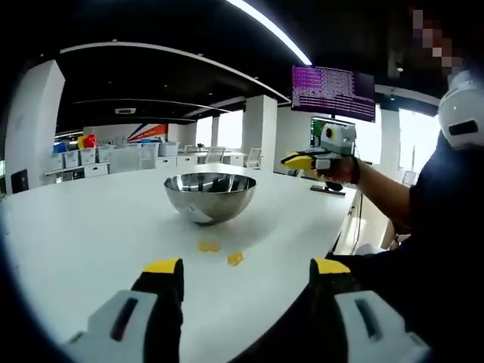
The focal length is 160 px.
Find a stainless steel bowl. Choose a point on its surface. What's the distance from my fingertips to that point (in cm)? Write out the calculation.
Where the fingertips would meet: at (244, 246), depth ≈ 12.4 cm
Stainless steel bowl: at (207, 198), depth ≈ 25.1 cm
Ahead = object depth - fingertip depth = 25.1 - 12.4 = 12.7 cm
Right of the fingertips ≈ -6.1 cm
Down from the fingertips ≈ -2.8 cm
Straight-line distance = √(ahead² + right² + down²) = √(12.7² + (-6.1)² + (-2.8)²) = 14.4 cm
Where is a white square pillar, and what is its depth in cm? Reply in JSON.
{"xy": [259, 125], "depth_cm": 449.5}
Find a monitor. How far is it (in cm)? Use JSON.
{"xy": [330, 91], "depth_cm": 82.9}
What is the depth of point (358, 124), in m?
3.324
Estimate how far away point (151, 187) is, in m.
0.563
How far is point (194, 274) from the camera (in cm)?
18.1
